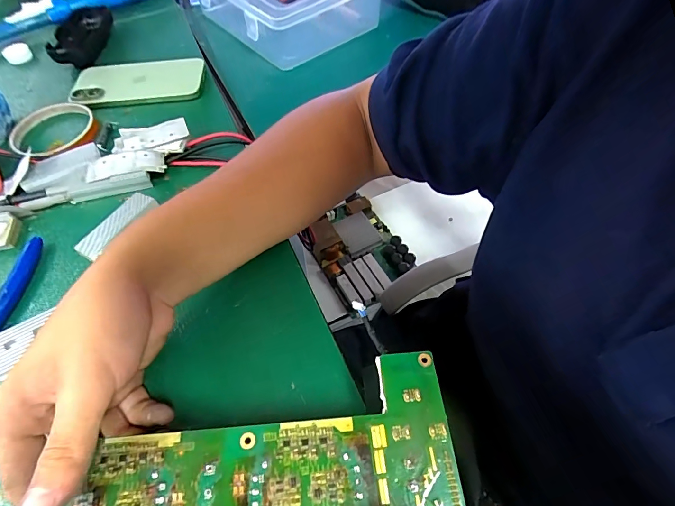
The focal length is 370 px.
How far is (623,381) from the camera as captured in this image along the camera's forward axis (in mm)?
217

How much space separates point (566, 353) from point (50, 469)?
0.29 m

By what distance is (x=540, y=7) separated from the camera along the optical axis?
0.665 ft

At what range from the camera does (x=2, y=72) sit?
0.47 m

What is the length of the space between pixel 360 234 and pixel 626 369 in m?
0.82

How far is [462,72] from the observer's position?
0.785 ft

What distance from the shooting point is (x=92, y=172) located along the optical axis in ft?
1.08

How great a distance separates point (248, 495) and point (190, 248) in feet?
0.45

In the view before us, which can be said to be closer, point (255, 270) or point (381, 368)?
point (381, 368)

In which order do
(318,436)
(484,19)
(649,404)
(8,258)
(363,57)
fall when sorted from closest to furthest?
(318,436) → (649,404) → (484,19) → (8,258) → (363,57)

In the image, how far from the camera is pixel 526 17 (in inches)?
8.20

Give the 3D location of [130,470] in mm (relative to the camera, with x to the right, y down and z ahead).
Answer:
(-101, 106, 172)

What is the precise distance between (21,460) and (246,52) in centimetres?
47.9

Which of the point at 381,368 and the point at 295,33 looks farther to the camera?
the point at 295,33

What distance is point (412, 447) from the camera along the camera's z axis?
181mm

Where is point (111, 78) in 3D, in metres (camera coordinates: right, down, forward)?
(-0.262, -0.201, 0.424)

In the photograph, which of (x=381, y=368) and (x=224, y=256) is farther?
(x=224, y=256)

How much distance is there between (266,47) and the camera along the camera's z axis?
46.2 centimetres

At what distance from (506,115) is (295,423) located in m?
0.22

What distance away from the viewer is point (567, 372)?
10.37 inches

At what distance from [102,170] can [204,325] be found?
185mm

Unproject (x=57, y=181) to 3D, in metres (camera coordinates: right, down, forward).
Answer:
(-0.257, -0.065, 0.332)

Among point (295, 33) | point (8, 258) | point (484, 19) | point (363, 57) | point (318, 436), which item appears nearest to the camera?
point (318, 436)
